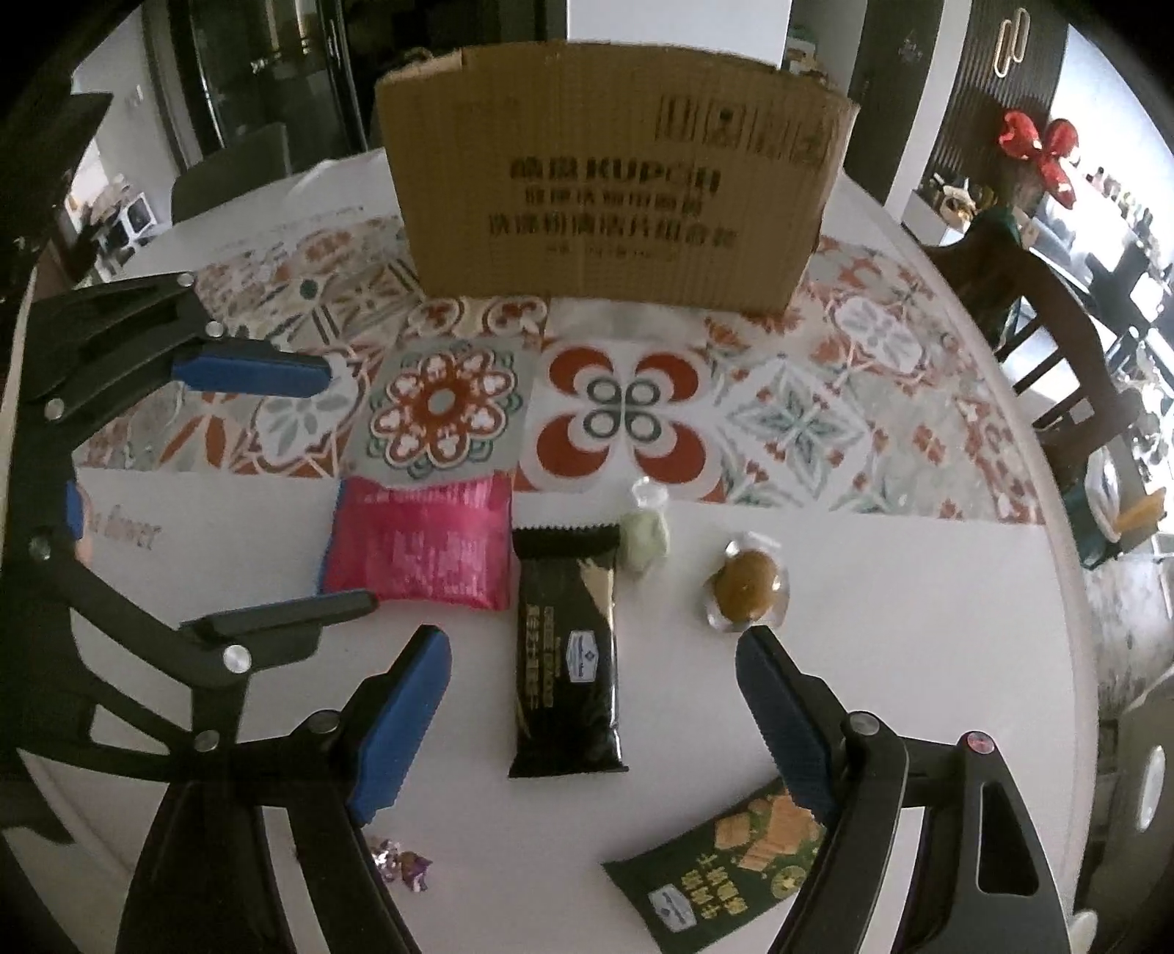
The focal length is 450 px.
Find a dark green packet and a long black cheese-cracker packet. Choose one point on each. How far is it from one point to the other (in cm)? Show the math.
Dark green packet: pixel (706, 882), depth: about 10.9 cm
Long black cheese-cracker packet: pixel (569, 687), depth: about 14.5 cm
Difference in the image plane: about 7.9 cm
Depth difference = 14.5 - 10.9 = 3.6 cm
Total distance = sqrt(difference in the image plane^2 + depth difference^2) = sqrt(7.9^2 + 3.6^2) = 8.7 cm
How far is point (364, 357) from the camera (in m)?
0.233
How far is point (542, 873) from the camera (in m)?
0.120
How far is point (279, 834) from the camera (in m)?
0.114
